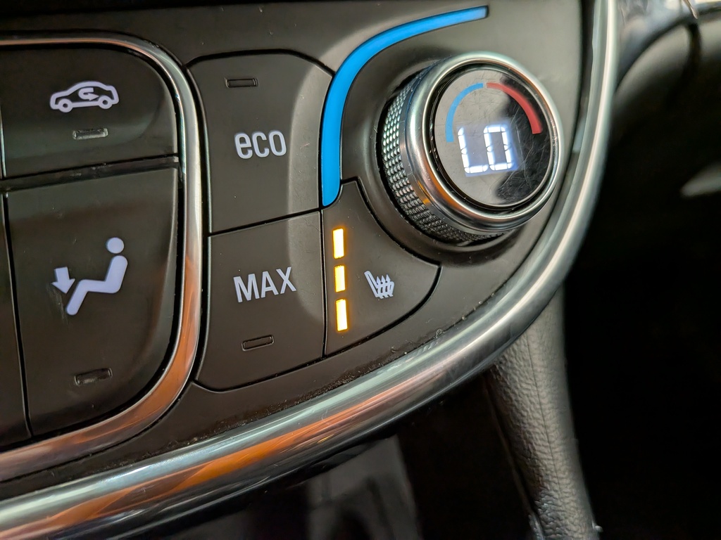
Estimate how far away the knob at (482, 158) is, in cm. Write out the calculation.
Edge pixels: (471, 53), (471, 243)
True size ≈ 4.3 cm
Size in the image = 243 - 53 = 190 px
Focal length ≈ 500 px
Depth = focal length * true size / size in the image = 500 * 4.3 / 190 = 11.3 cm
